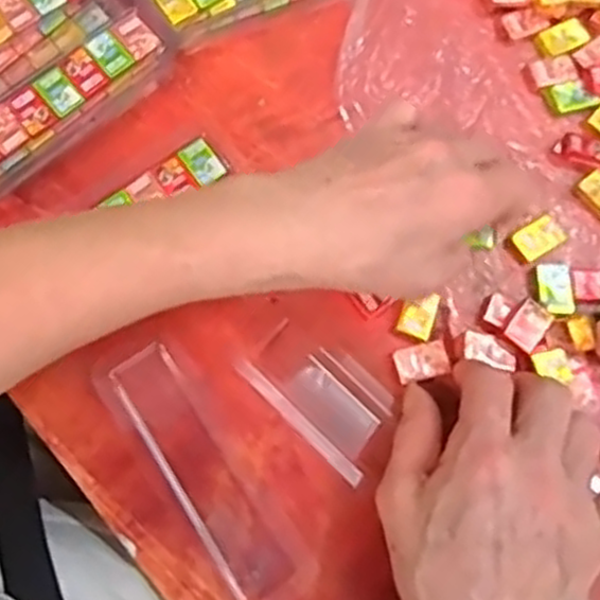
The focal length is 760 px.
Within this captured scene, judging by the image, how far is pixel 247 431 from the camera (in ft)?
1.295

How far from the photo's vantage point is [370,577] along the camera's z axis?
39.1 cm

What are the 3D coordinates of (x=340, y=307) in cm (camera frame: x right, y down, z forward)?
(2.0, 0.2, 40.8)

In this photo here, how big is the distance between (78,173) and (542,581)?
0.921 feet

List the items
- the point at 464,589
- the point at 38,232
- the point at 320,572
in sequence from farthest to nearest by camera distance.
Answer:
the point at 320,572
the point at 464,589
the point at 38,232

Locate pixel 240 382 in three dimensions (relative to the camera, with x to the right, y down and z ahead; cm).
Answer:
(-3.2, 4.0, 40.0)

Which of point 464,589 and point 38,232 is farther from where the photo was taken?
point 464,589

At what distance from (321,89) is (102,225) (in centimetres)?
17.6

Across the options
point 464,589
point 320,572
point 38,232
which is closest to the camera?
point 38,232

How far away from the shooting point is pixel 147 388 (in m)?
0.391

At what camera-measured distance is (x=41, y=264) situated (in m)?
0.288

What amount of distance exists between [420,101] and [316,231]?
0.161 m

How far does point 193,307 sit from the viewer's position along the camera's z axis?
401 mm

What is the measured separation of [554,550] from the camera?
13.54 inches

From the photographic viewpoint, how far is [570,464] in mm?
360

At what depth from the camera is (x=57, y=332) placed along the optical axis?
0.973 ft

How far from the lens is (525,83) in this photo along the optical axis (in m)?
0.443

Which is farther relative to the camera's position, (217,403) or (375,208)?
(217,403)

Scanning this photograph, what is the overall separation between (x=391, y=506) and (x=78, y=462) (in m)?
0.150

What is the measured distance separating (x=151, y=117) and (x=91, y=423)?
0.543 feet

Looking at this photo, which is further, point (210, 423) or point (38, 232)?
point (210, 423)

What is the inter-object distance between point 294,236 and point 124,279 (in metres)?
0.071

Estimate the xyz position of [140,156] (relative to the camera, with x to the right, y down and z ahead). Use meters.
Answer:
(-0.088, -0.079, 0.403)
